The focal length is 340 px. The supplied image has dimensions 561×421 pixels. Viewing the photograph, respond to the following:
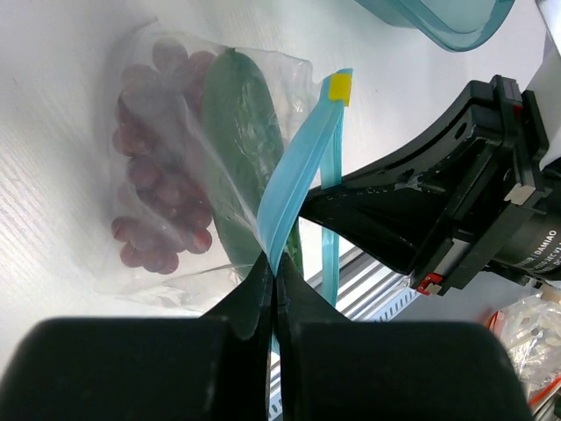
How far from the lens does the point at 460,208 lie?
0.525 ft

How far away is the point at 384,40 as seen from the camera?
1.166ft

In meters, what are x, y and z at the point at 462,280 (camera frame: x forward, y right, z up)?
(0.176, 0.094, -0.035)

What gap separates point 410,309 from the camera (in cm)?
55.4

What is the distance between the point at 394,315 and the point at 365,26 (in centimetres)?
40.4

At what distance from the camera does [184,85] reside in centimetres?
25.7

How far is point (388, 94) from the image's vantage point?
38.3 cm

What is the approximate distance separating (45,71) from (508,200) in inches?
10.61

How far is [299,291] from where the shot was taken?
0.10m

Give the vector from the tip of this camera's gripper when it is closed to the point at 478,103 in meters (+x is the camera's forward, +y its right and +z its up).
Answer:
(0.005, 0.091, 0.069)

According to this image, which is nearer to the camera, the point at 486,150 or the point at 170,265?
the point at 486,150

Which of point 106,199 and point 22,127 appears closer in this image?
point 22,127

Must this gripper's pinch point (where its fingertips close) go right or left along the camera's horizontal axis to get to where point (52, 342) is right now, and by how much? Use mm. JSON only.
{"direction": "left", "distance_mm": 20}

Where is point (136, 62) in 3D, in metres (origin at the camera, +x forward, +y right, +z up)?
(0.242, -0.104, 0.108)

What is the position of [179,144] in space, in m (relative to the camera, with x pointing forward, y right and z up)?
(0.261, -0.078, 0.053)

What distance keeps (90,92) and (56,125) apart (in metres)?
0.03

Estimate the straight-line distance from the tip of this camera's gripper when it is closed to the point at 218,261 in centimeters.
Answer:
17.9

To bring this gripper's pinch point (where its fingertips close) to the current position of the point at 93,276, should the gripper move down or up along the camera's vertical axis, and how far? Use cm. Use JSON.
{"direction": "down", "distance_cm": 3.1}

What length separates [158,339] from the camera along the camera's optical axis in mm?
33

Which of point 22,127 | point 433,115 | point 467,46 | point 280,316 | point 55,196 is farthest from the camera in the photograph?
point 433,115

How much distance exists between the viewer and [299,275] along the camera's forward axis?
0.11 metres

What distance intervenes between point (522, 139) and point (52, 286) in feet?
1.02

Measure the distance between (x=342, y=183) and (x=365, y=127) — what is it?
19.9cm

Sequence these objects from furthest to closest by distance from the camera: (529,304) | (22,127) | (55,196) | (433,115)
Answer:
(529,304)
(433,115)
(55,196)
(22,127)

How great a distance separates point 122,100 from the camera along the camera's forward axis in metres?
0.24

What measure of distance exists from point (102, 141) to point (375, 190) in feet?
0.64

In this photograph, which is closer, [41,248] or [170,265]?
[41,248]
